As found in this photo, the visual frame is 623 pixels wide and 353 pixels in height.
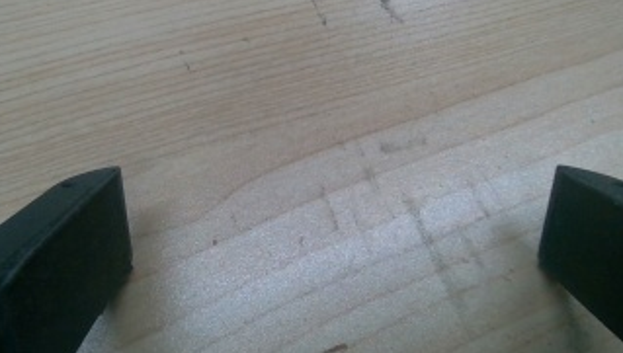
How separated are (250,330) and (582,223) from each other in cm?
6.7

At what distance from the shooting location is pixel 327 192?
10.4cm

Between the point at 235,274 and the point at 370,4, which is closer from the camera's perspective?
the point at 235,274

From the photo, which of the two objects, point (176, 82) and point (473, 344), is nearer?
point (473, 344)

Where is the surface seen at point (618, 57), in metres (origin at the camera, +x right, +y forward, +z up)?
(0.089, 0.125, 0.035)

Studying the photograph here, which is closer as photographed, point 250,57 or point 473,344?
point 473,344

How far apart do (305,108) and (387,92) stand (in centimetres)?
2.3

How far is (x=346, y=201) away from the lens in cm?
10.4

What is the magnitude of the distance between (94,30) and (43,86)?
0.076ft

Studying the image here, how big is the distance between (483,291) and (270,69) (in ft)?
0.256

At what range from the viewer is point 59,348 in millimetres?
64

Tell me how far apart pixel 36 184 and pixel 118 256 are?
4.2 centimetres

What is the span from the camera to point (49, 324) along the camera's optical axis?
61mm

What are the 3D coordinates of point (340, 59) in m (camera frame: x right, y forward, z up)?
(0.008, 0.121, 0.034)

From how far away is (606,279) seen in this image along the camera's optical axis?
0.075 m

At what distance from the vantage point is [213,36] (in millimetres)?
122

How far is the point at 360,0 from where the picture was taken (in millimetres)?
130

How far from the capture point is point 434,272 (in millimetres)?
98

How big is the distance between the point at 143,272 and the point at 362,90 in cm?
7.3

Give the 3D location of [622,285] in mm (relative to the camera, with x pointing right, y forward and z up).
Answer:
(50, 72, -18)

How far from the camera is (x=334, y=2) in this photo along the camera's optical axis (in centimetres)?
12.9
